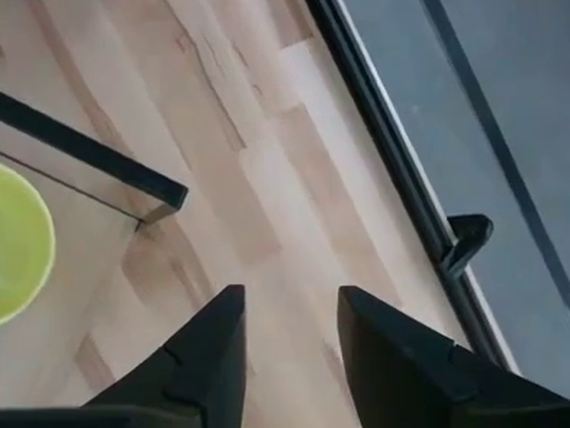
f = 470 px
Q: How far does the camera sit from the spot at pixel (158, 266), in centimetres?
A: Roughly 37.8 centimetres.
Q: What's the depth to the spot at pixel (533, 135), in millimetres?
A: Estimated at 1913 millimetres.
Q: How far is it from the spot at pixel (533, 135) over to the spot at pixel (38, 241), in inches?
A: About 79.8 inches apart.
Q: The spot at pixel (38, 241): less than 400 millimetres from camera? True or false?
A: True
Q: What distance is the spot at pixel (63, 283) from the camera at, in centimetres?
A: I'd estimate 31.7 centimetres.
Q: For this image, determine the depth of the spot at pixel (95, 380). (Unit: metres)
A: It's 0.347 metres away.
